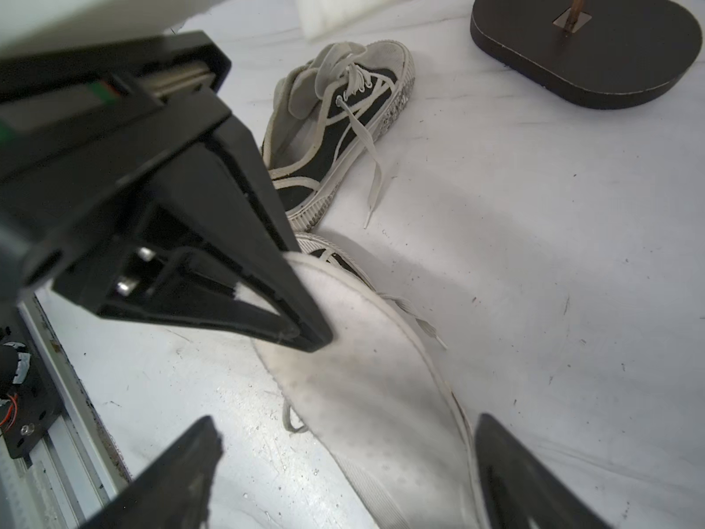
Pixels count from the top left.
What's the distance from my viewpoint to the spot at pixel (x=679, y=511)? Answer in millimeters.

approx. 200 millimeters

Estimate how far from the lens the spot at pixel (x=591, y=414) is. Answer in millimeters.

approx. 226 millimeters

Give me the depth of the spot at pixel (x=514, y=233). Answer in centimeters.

approx. 28.1 centimeters

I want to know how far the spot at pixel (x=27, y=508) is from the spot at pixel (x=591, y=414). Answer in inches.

approx. 21.1 inches

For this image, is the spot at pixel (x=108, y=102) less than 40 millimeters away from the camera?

nope

